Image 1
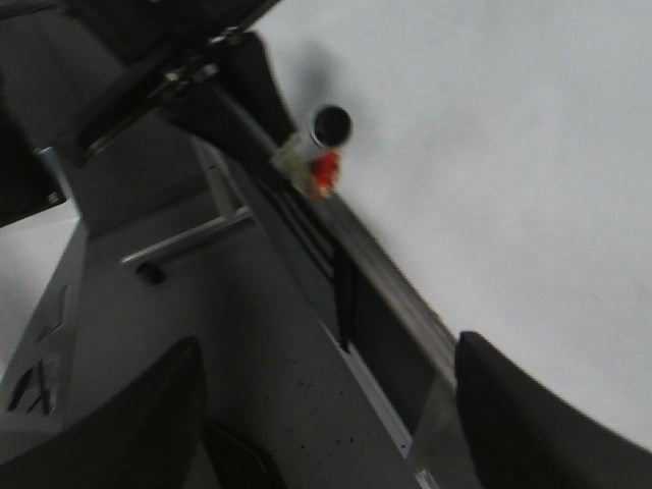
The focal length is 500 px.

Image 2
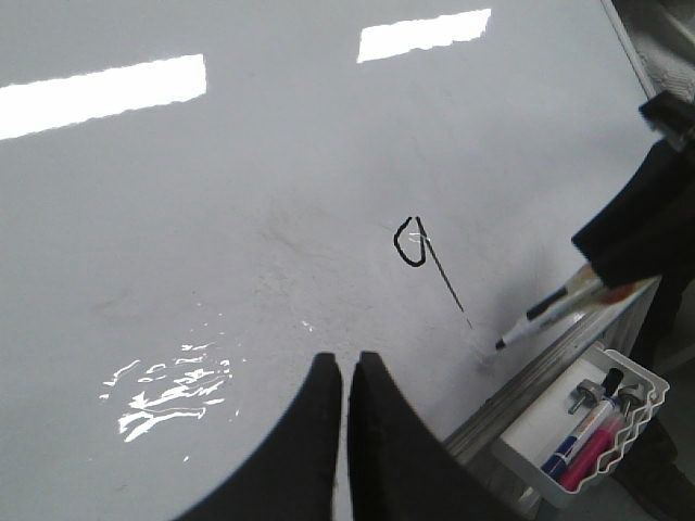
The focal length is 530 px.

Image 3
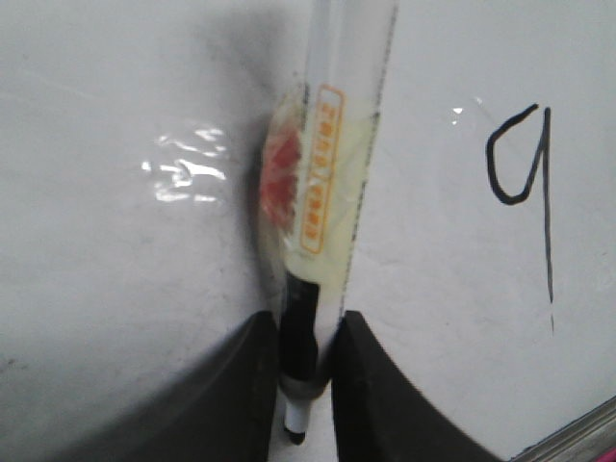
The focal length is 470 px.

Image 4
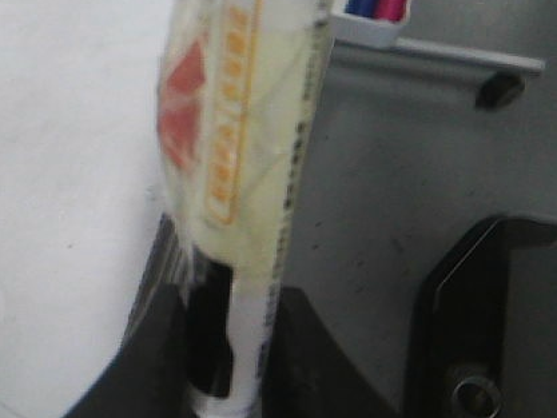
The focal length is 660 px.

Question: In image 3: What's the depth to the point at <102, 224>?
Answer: 92 mm

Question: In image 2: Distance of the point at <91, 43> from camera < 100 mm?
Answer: no

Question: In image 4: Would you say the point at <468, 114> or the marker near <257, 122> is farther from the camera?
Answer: the point at <468, 114>

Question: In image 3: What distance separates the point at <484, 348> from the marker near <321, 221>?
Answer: 105 mm

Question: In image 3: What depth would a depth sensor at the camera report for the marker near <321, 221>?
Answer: 85 mm

